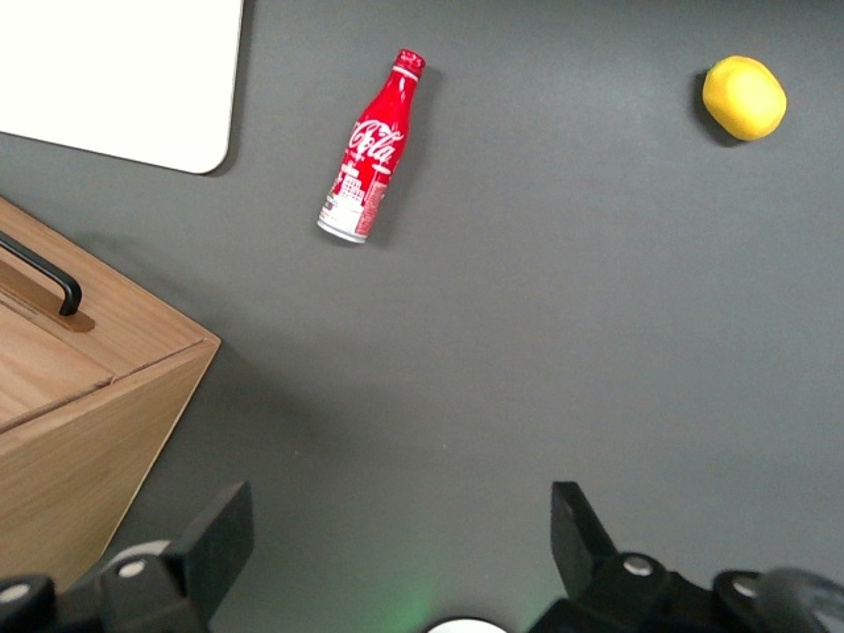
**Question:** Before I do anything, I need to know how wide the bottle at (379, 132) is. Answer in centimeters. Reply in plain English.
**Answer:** The width of the bottle at (379, 132) is 5.0 centimeters.

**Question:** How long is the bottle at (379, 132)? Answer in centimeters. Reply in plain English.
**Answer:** The maximum extent of the bottle at (379, 132) is roughly 18.6 centimeters.

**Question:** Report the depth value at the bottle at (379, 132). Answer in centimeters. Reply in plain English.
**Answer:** From where the picture was taken, the bottle at (379, 132) is about 47.4 centimeters away.

